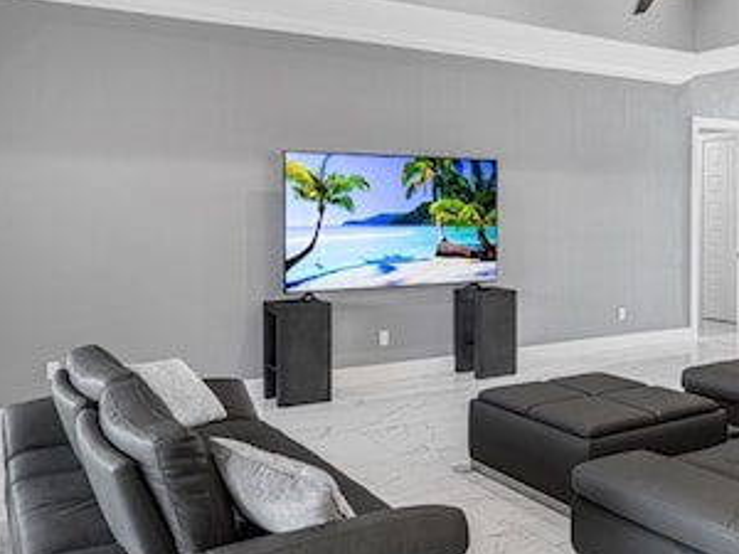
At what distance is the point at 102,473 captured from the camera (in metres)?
2.32

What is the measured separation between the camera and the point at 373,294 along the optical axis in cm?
651

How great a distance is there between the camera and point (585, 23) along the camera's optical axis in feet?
20.8

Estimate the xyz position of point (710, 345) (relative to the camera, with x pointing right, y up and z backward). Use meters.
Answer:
(3.39, -0.69, -8.00)

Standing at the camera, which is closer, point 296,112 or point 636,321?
point 296,112

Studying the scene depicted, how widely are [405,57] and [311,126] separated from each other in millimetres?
977

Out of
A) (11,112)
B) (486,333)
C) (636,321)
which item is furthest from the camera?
(636,321)

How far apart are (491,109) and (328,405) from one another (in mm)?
2781

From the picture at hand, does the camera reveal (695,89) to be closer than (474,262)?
No

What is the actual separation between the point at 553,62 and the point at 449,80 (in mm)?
1067

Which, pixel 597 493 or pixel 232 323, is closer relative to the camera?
pixel 597 493

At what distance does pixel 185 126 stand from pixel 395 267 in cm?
177

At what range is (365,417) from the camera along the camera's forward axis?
5572 millimetres

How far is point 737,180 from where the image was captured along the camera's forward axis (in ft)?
30.0

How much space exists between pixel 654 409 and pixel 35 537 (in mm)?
2530

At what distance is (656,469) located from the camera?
276 cm

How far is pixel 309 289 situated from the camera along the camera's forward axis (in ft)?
20.2

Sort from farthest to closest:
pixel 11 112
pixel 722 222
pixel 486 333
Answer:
pixel 722 222 → pixel 486 333 → pixel 11 112

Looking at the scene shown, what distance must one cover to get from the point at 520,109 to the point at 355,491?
4830mm

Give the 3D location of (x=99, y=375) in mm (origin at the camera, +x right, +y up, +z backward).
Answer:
(-827, -304, -2838)

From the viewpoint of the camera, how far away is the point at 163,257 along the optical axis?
231 inches

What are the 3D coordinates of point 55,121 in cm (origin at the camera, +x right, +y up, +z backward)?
(-189, 96, -552)

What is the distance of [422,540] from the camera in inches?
88.1
